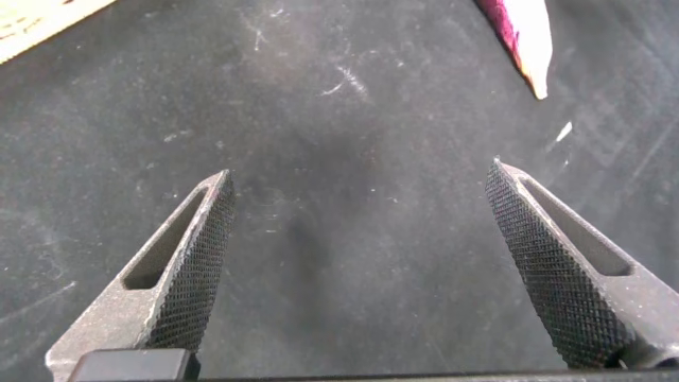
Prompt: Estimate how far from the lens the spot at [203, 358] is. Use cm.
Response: 17 cm

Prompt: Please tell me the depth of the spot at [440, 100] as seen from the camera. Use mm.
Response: 238 mm

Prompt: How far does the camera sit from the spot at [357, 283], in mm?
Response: 195 mm

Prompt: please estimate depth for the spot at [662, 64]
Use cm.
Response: 30 cm

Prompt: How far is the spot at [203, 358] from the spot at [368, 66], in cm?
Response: 20 cm

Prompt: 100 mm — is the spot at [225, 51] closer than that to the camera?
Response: no

